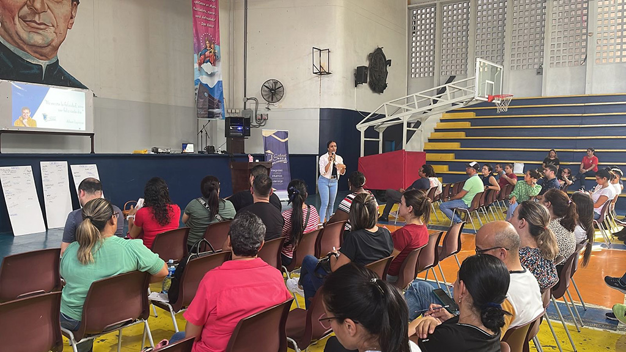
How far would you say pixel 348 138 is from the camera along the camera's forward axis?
13680 mm

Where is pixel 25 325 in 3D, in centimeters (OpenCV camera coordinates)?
(-137, 71, 222)

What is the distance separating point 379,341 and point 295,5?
41.8 feet

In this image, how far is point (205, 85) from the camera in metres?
11.4

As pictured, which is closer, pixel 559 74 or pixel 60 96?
pixel 60 96

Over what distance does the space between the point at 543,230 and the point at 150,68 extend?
10.9 metres

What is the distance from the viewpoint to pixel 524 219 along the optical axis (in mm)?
3113

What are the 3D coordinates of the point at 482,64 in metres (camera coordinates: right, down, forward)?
(4.42, -2.91, 12.16)

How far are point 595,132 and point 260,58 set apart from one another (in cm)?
945

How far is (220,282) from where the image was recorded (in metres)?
2.07

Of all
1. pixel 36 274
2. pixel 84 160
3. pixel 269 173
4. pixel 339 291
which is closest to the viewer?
pixel 339 291

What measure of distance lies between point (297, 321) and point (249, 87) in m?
11.6

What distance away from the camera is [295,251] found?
4117 mm

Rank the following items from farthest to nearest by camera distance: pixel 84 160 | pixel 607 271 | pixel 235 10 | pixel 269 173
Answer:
pixel 235 10 → pixel 269 173 → pixel 84 160 → pixel 607 271

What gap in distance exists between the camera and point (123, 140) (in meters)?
11.3

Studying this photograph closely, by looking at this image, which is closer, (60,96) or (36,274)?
(36,274)

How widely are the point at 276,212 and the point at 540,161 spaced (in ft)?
35.4

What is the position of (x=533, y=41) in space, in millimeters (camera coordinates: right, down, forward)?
(7159, -4359, 15117)

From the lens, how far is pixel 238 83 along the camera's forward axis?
13.7 m

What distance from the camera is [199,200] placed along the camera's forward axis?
454 centimetres

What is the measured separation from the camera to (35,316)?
2.25 metres

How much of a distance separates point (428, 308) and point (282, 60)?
11.2 metres
